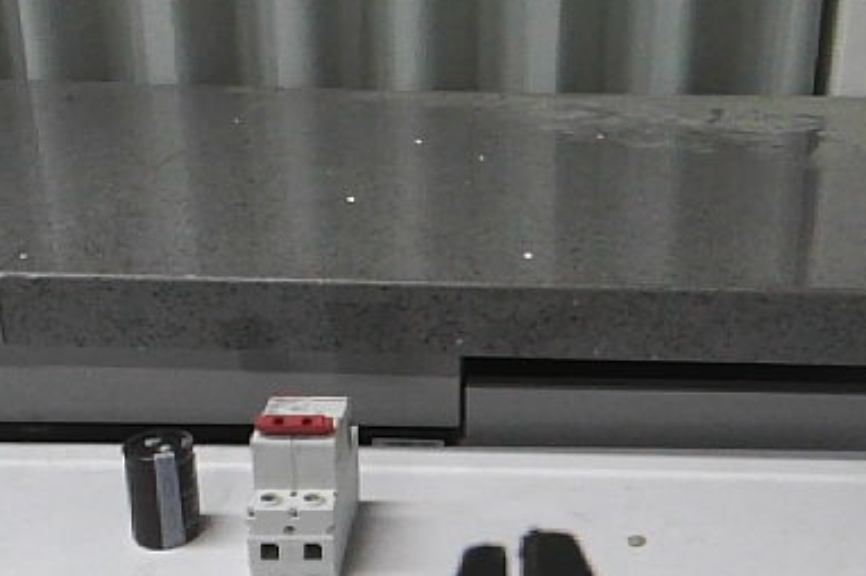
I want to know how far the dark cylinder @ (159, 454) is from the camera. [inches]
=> 18.7 in
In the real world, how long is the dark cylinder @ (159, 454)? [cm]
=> 5.1 cm
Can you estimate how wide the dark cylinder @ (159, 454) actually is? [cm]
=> 2.7 cm
